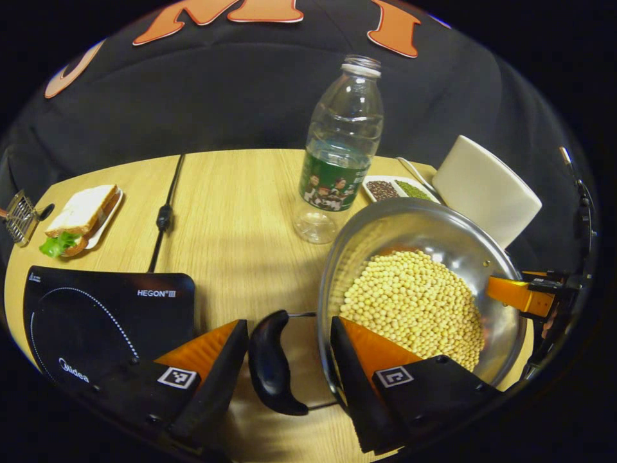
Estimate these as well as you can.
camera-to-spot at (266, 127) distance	13.7 in
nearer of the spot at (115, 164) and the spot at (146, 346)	the spot at (146, 346)
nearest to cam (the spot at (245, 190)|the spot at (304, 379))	the spot at (304, 379)
